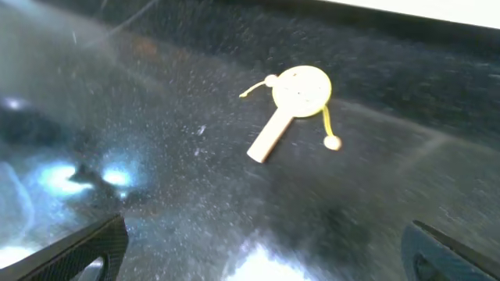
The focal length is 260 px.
<question>How far should you strafe to line up with the yellow rattle drum at 293,105?</question>
<answer>3.7 cm to the right.</answer>
<question>How far forward must the end effector still travel before its fingertips draw even with the yellow rattle drum at 293,105?</question>
<answer>15.0 cm.</answer>
